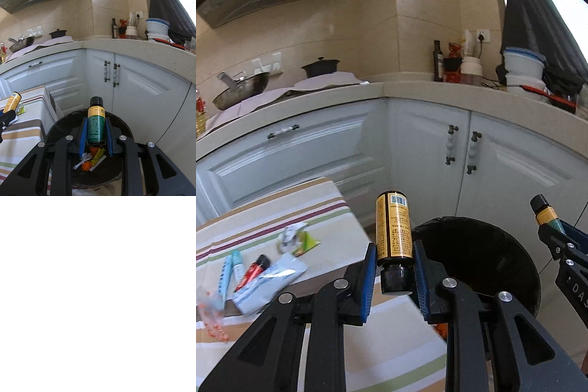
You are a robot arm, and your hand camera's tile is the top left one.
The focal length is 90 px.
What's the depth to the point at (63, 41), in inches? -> Roughly 24.7 inches.
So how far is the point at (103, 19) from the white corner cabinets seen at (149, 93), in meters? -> I'd say 0.807 meters.
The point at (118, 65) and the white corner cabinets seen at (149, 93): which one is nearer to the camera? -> The white corner cabinets seen at (149, 93) is the nearer one.
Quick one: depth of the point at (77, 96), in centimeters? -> The point at (77, 96) sits about 90.1 centimeters away.
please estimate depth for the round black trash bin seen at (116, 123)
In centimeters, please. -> Estimated at 31.8 centimeters.
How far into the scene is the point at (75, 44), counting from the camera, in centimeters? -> I'd say 62.6 centimeters.
